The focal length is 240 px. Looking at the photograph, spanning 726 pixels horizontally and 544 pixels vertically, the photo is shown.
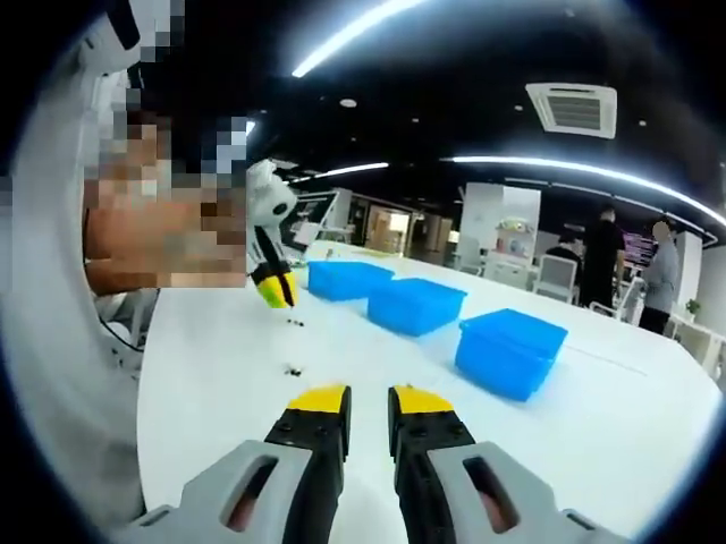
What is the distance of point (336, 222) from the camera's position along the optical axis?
4.881 m

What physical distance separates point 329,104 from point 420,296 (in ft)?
11.076

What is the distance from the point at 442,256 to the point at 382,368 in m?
4.541

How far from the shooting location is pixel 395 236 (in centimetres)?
467.6

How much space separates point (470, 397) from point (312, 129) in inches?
172.97

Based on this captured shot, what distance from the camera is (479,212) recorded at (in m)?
4.353

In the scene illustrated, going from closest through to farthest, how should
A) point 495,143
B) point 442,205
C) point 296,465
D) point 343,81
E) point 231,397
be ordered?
point 296,465 < point 231,397 < point 343,81 < point 495,143 < point 442,205

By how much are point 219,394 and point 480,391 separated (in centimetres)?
25.1

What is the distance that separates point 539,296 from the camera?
2.623ft

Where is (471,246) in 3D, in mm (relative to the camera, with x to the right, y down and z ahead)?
(1248, -332, 2724)

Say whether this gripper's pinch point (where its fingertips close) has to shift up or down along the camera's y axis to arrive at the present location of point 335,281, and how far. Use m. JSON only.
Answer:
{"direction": "up", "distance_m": 0.041}

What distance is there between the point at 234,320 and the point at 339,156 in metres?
4.921

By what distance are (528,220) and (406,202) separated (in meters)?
2.351

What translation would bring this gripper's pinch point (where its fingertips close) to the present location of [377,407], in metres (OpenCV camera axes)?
(-0.004, 0.059, 0.055)

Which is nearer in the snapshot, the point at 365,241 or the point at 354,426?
the point at 354,426

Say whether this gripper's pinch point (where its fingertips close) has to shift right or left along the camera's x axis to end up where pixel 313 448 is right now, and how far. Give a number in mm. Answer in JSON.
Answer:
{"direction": "left", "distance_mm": 29}

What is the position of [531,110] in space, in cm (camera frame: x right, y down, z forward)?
(176.9, -178.0, 168.6)

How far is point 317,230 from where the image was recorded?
2.315ft

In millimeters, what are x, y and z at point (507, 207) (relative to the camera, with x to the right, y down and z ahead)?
(2372, -1127, 3499)

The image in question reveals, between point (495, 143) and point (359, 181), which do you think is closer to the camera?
point (495, 143)

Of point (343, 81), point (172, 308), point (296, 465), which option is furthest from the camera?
point (343, 81)

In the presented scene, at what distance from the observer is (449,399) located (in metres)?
0.199

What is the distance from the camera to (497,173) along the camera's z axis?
159.13 inches

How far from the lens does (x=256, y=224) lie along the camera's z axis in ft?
0.993

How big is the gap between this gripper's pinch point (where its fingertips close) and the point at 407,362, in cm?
14.9

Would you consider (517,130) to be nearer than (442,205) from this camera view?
Yes

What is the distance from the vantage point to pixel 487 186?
4270 millimetres
